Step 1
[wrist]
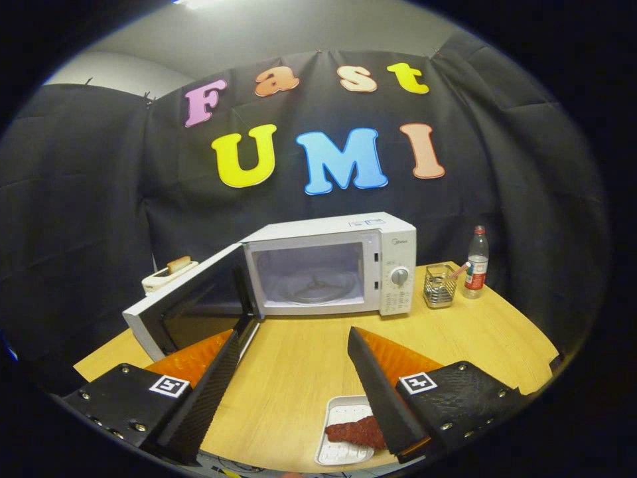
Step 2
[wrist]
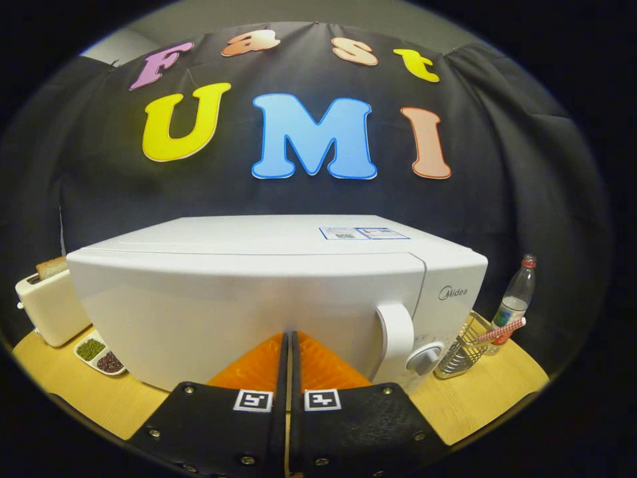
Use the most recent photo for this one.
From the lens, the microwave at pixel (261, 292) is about 120 millimeters away.
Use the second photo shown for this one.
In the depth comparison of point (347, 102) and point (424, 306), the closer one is point (424, 306).
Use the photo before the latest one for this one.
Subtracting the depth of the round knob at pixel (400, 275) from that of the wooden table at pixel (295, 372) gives -108 millimeters.
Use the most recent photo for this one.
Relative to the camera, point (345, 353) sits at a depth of 140 millimeters.
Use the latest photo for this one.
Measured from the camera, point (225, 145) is 507 millimeters away.
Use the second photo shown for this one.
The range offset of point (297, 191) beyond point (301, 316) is 426 millimeters.
